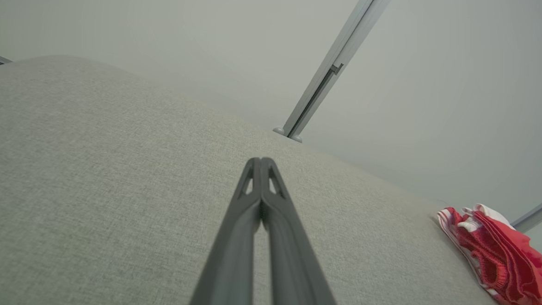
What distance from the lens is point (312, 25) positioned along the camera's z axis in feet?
1.98

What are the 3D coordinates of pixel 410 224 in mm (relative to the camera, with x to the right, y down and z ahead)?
(234, 121, 384)

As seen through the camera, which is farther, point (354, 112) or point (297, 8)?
point (354, 112)

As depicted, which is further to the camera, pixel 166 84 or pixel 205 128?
pixel 166 84

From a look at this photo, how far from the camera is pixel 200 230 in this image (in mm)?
206

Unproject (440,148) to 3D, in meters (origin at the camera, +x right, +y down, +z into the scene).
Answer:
(0.586, -0.014, 0.788)

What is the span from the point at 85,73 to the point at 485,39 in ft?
3.03

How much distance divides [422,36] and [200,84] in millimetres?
648

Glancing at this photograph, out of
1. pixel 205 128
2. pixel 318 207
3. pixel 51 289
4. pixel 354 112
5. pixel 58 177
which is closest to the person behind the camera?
pixel 51 289

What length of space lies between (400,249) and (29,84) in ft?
1.72

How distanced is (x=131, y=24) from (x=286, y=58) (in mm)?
454

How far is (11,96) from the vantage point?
231 millimetres

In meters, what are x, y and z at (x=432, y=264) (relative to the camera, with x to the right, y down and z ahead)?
(0.226, 0.157, 0.319)

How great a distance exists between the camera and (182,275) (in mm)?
172

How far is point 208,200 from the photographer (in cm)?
23.5

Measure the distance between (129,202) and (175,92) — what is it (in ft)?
0.91

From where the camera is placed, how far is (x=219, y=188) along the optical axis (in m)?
0.25

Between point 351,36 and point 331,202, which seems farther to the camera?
point 351,36

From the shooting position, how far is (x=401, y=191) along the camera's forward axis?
499 mm

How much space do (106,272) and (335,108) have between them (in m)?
0.70

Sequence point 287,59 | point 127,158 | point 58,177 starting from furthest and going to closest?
1. point 287,59
2. point 127,158
3. point 58,177

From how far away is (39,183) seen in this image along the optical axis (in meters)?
0.17

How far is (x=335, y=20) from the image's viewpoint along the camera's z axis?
59.5 centimetres
